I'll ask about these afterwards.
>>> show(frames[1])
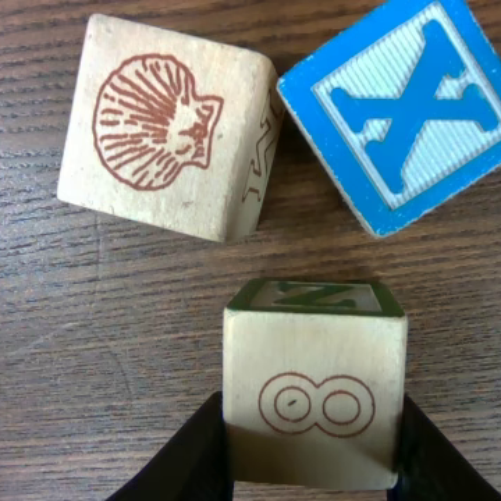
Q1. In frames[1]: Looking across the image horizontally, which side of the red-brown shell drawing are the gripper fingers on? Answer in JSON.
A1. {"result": "right"}

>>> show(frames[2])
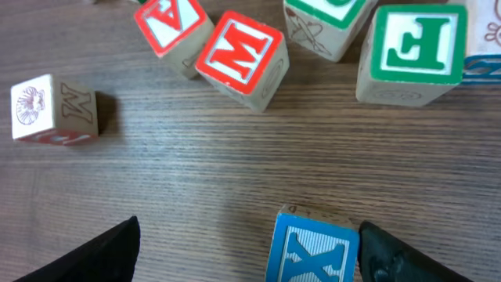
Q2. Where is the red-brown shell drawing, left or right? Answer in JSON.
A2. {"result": "left"}

